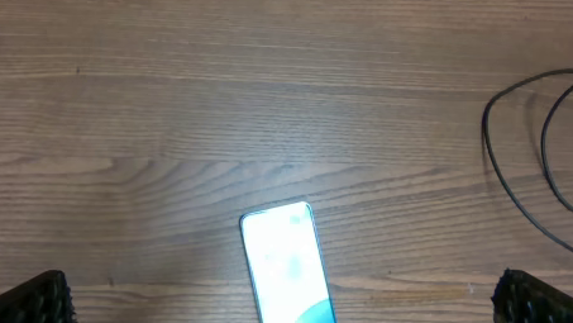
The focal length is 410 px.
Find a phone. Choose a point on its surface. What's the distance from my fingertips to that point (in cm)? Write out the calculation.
Where the fingertips would meet: pixel (266, 294), depth ≈ 9.5 cm
Phone: pixel (278, 231), depth ≈ 42.5 cm
Ahead = object depth - fingertip depth = 42.5 - 9.5 = 33.0 cm
Right of the fingertips ≈ 1.0 cm
Down from the fingertips ≈ 5.1 cm
Total distance = √(ahead² + right² + down²) = √(33.0² + 1.0² + 5.1²) = 33.4 cm
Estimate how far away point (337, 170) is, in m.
0.459
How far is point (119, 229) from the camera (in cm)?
40.6
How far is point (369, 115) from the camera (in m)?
0.479
